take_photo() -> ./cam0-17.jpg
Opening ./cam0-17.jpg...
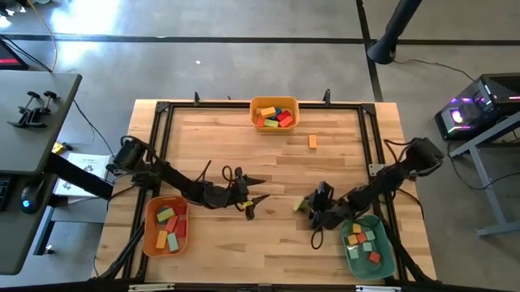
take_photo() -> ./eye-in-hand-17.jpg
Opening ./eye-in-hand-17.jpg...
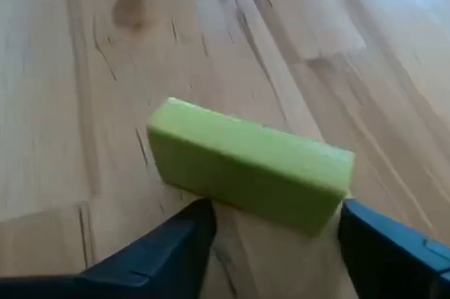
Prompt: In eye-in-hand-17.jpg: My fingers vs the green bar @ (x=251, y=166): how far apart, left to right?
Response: left: 0.9 cm

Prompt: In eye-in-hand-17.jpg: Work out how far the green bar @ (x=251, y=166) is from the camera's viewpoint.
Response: 7.8 cm

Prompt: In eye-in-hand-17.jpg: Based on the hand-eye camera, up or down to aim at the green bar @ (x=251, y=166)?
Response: up

